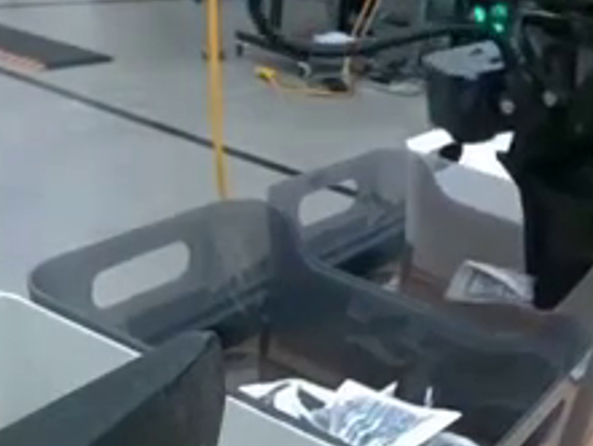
The spot at pixel x=248, y=280 — depth? (in cm) Use a full sentence.
The spot at pixel x=248, y=280 has a depth from the camera of 43 centimeters.
Give me the range from the camera to the spot at pixel x=548, y=149. (in cm) Use a full sentence.
In camera coordinates, the spot at pixel x=548, y=149 has a depth of 37 centimeters.
How much distance lies between the spot at pixel x=248, y=280 and the spot at pixel x=344, y=420, point to point? (in cm) Use a full sentence.
The 3D distance between the spot at pixel x=248, y=280 and the spot at pixel x=344, y=420 comes to 11 centimeters.
Tell me the distance from the camera to the spot at pixel x=242, y=415. (in cm) Answer in a sentence.
The distance from the camera to the spot at pixel x=242, y=415 comes out to 26 centimeters.
Please give distance of the spot at pixel x=548, y=149 from the spot at pixel x=360, y=315. (in cm) Use a full sentence.
The spot at pixel x=548, y=149 and the spot at pixel x=360, y=315 sit about 11 centimeters from each other.
Compare the depth of the spot at pixel x=371, y=377 and the spot at pixel x=344, y=420; which is closer to the camera? Use a full sentence.
Between the spot at pixel x=371, y=377 and the spot at pixel x=344, y=420, the lens is nearest to the spot at pixel x=344, y=420.
Estimate the camera's range to the spot at pixel x=360, y=315. (in cm) Use a full sentence.
The distance from the camera to the spot at pixel x=360, y=315 is 40 centimeters.
distance from camera to the spot at pixel x=462, y=385? (in cm) Tell me briefly.
The depth of the spot at pixel x=462, y=385 is 37 centimeters.
